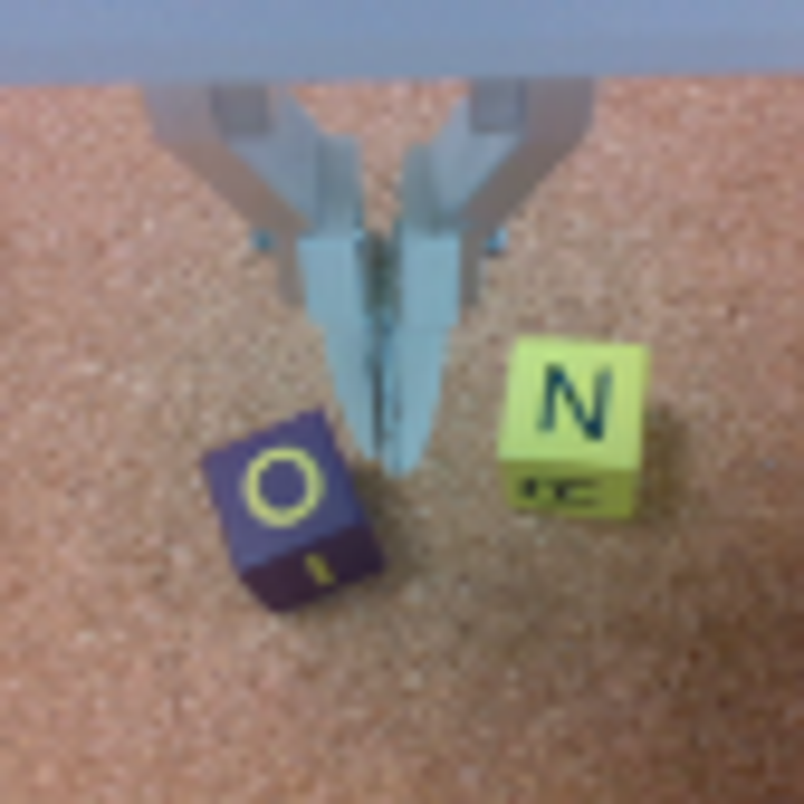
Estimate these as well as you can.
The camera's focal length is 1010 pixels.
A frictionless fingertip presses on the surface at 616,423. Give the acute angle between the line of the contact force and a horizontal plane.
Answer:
88 deg
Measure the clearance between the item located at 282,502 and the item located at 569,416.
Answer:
36 millimeters
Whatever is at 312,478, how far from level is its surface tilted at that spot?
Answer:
0 deg
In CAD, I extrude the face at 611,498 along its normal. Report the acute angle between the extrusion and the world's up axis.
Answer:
88 deg
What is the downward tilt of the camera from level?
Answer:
60 deg
